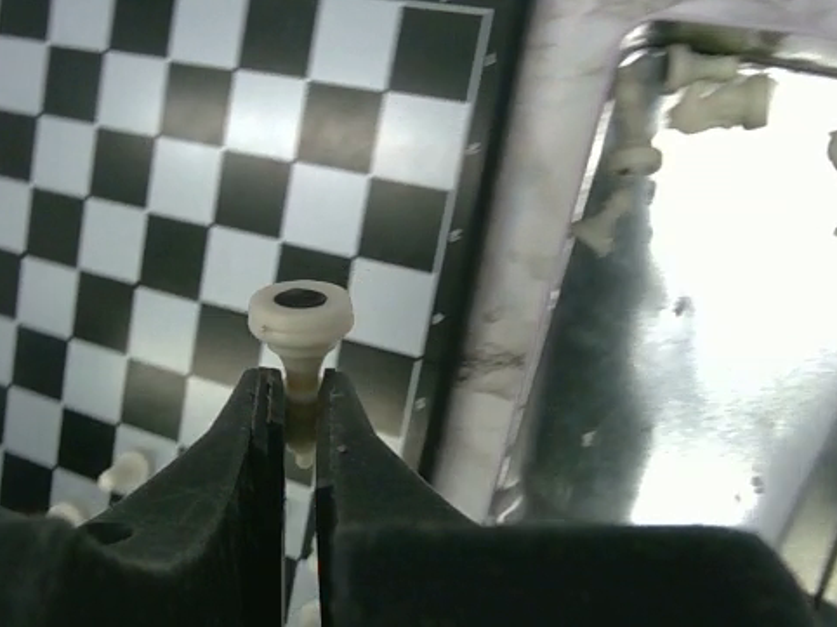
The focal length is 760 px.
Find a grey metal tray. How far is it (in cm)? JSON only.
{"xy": [754, 370], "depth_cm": 25.8}
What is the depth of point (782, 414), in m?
0.256
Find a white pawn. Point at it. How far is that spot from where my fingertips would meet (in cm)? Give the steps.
Where the fingertips would meet: pixel (305, 384), depth: about 14.9 cm
White pawn: pixel (693, 66), depth: about 24.7 cm
Forward = object depth - fingertip depth = 24.7 - 14.9 = 9.8 cm
Right of the fingertips: about 12.4 cm
Down from the fingertips: about -9.2 cm
Distance = sqrt(forward^2 + right^2 + down^2) = sqrt(9.8^2 + 12.4^2 + (-9.2)^2) = 18.3 cm
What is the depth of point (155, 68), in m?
0.314
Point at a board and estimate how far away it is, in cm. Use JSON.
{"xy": [212, 117], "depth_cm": 30.6}
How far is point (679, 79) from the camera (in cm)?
24.8
